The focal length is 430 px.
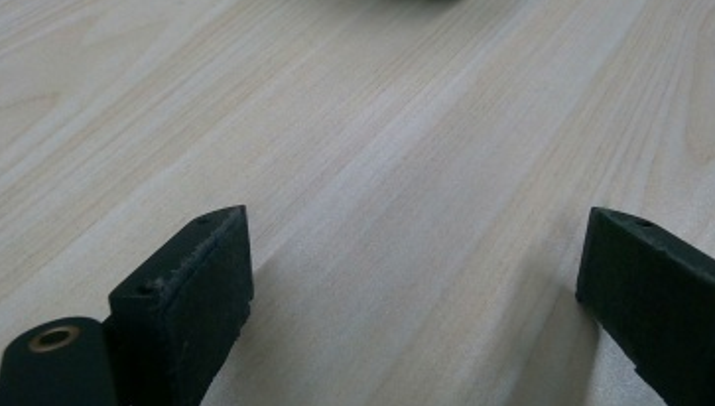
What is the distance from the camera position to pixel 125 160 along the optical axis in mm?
125

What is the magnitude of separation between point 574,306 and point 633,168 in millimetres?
47

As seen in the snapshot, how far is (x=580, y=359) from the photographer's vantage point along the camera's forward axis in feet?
0.31

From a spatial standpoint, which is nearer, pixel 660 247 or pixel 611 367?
pixel 660 247

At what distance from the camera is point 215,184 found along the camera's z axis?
12.0cm

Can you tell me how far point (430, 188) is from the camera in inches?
4.59

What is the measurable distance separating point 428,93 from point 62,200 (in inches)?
4.28

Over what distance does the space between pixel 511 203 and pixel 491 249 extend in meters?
0.01

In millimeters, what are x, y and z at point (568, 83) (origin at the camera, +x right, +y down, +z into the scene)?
(67, -38, 132)

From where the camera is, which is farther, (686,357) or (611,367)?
(611,367)

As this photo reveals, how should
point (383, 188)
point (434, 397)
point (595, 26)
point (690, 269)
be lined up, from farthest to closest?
point (595, 26), point (383, 188), point (434, 397), point (690, 269)

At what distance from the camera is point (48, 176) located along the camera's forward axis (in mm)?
124

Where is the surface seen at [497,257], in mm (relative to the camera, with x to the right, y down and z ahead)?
(35, 14, 106)

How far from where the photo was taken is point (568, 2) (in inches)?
5.92

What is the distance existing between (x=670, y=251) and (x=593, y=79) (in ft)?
0.28

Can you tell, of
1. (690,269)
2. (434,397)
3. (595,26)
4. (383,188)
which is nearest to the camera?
(690,269)

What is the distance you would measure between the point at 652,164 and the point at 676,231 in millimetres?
21

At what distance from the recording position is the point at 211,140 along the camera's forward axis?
0.418 feet

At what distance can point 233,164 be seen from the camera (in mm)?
123

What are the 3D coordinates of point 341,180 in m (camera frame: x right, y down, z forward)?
(-0.004, -0.006, 0.119)

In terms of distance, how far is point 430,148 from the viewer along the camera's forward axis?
123mm

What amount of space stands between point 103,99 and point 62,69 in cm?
2.2

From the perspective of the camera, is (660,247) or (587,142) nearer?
(660,247)
